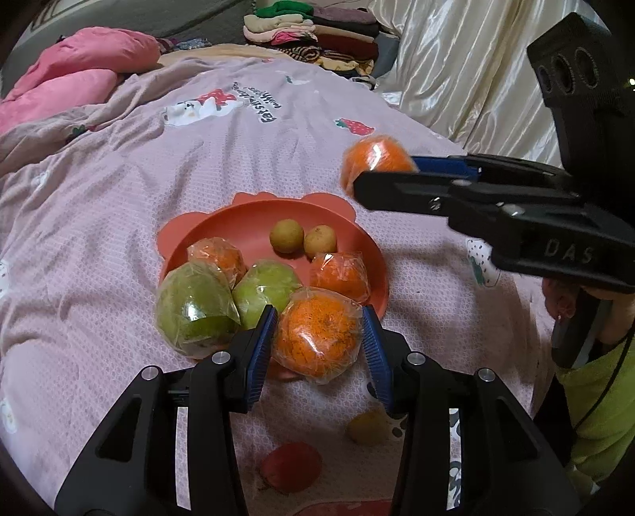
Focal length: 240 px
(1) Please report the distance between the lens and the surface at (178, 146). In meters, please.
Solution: It's roughly 0.23m from the lens.
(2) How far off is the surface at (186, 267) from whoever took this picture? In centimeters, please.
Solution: Around 11cm.
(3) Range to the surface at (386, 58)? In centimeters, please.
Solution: It's about 129cm away.
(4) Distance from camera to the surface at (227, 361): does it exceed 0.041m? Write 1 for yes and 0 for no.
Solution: 1
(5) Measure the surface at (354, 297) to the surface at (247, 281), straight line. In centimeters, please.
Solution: Approximately 7cm.
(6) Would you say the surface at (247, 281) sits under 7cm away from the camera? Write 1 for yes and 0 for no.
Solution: 0
